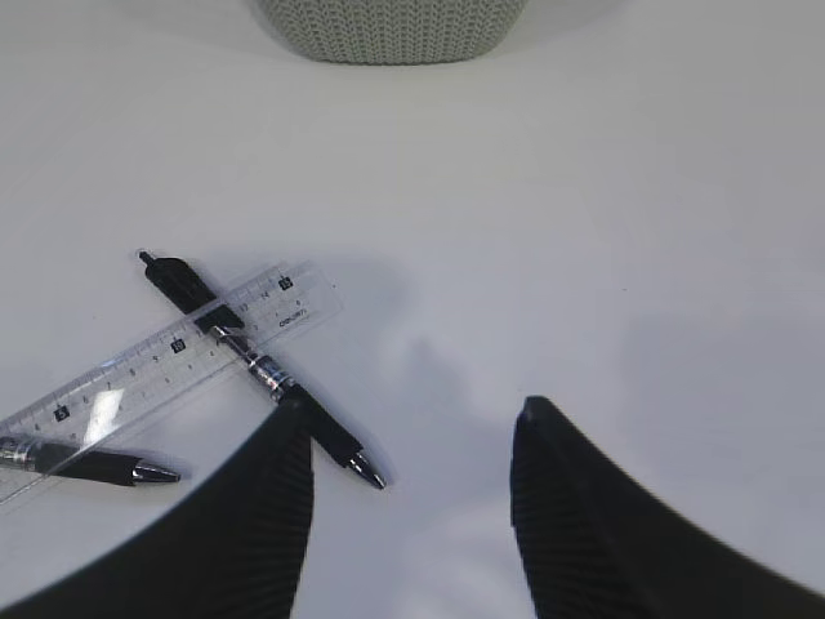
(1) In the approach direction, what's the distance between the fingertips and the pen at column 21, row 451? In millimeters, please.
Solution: roughly 101 millimeters
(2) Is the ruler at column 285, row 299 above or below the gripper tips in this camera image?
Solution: above
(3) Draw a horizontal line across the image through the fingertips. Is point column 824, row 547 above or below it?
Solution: below
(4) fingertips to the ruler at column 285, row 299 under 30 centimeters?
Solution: yep
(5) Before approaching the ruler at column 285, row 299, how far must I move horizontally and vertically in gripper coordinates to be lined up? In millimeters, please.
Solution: left: 50 millimeters; down: 44 millimeters
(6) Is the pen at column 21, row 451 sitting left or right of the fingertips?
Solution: left
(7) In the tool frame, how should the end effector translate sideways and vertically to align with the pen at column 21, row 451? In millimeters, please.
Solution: left: 147 millimeters; down: 87 millimeters
